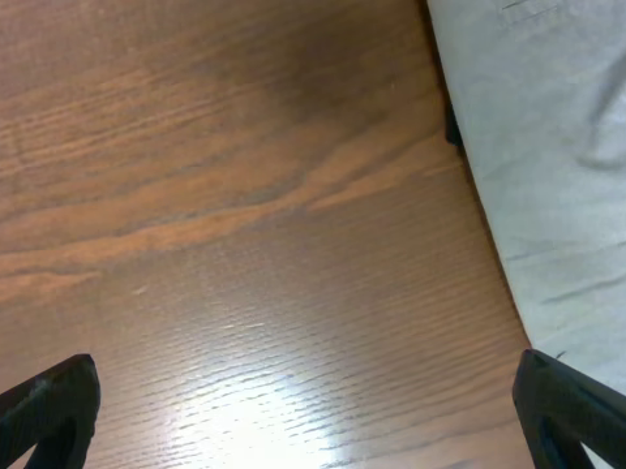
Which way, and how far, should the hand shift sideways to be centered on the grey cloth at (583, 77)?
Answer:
Right 15.1 cm.
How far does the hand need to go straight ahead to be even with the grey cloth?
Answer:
17.2 cm.
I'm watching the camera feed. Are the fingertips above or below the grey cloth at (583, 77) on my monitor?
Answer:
Below.
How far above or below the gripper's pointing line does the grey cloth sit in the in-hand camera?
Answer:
Up 5.3 cm.
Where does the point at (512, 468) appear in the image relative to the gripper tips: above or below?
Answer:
Below.
